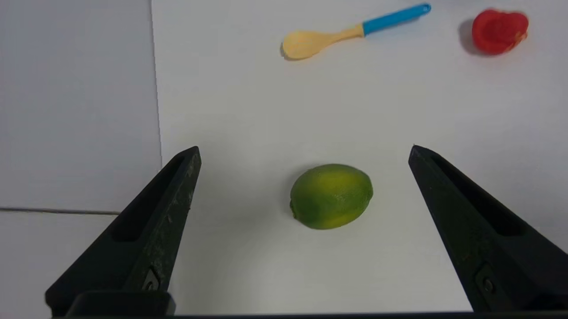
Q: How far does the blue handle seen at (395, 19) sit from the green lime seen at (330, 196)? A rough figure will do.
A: About 23 centimetres.
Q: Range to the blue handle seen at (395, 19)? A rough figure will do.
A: About 33 centimetres.
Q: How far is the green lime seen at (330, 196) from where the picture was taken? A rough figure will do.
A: About 27 centimetres.
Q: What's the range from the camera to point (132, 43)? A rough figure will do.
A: About 49 centimetres.
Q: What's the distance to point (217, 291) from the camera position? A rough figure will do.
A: About 35 centimetres.
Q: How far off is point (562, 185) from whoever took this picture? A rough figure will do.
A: About 27 centimetres.
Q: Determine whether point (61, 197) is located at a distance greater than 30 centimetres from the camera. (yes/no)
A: Yes.
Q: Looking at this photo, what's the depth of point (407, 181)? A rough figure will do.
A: About 31 centimetres.
